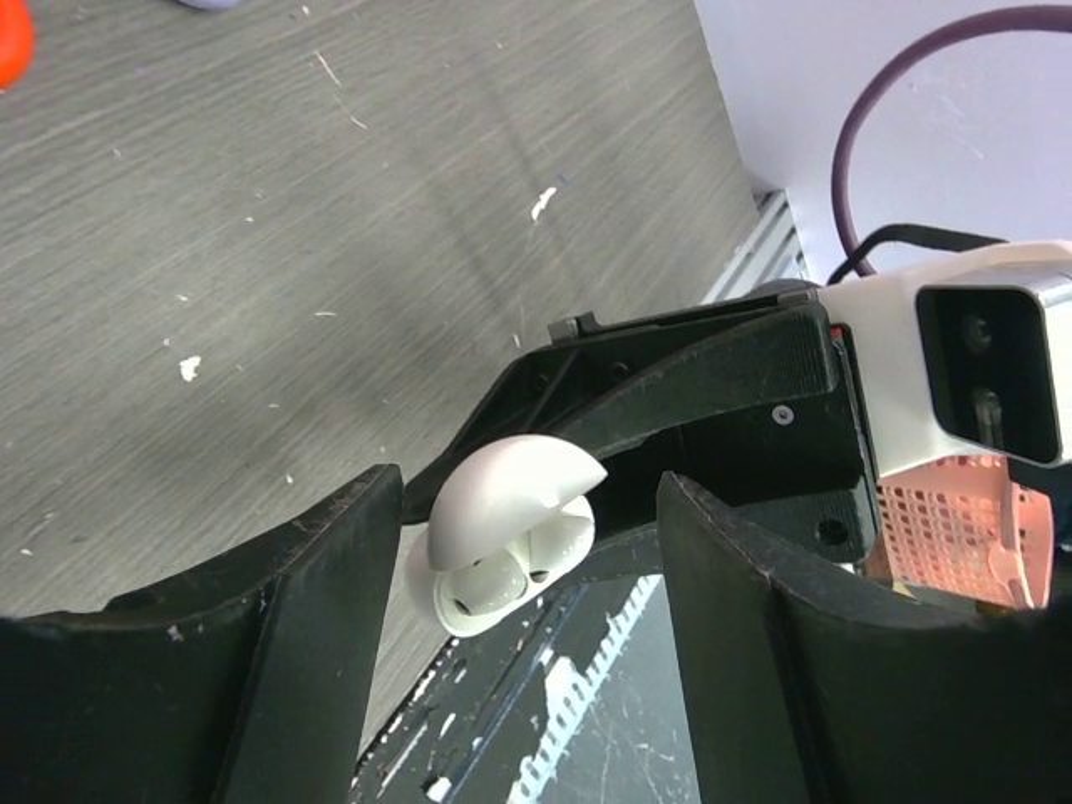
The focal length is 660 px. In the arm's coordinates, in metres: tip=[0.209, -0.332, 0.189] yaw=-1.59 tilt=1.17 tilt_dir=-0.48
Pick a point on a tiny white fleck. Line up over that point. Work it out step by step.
Tiny white fleck: at (188, 367)
Going straight down, the gripper lands at: (526, 479)
Gap right in the picture ≈ -0.017 m
Gap up in the picture ≈ 0.040 m
Picture right, in the arm's axes = (cos(yaw), sin(yaw)) = (cos(-1.59), sin(-1.59)) = (-0.019, -1.000)
Picture up, in the arm's axes = (-sin(yaw), cos(yaw)) = (1.000, -0.019)
Move = gap right × picture right + gap up × picture up = -0.017 × (-0.019, -1.000) + 0.040 × (1.000, -0.019) = (0.040, 0.016) m
Target = tip + move = (0.209, -0.332) + (0.040, 0.016) = (0.249, -0.316) m
Length of the move = √(0.040² + 0.016²) = 0.043 m
Lined up before moving (within 0.02 m)? 0.043 ≥ 0.02, so no
